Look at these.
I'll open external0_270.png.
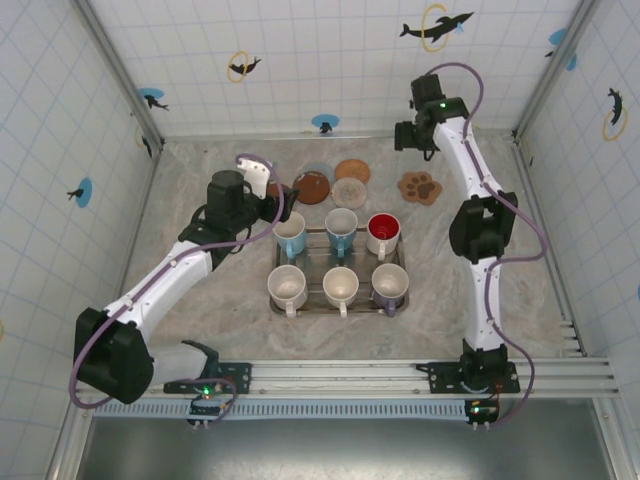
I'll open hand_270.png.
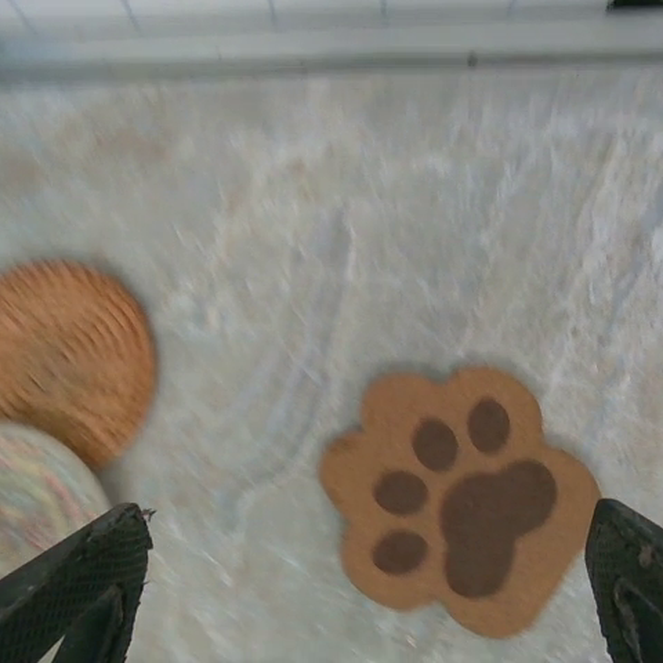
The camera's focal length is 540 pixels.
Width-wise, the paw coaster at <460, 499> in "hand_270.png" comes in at 11.1 centimetres.
